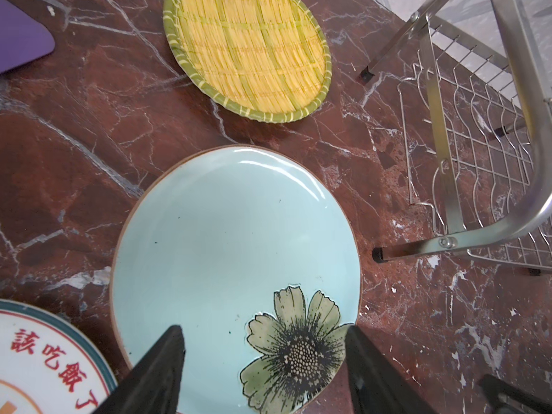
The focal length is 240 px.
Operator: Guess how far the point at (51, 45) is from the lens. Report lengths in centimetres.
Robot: approximately 18.3 centimetres
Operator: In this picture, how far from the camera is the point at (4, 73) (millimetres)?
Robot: approximately 168 millimetres
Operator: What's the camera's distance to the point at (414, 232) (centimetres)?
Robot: approximately 30.2 centimetres
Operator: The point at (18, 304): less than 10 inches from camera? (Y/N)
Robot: Y
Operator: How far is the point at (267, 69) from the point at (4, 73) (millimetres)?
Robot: approximately 217 millimetres
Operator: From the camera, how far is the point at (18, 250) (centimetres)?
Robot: approximately 15.1 centimetres
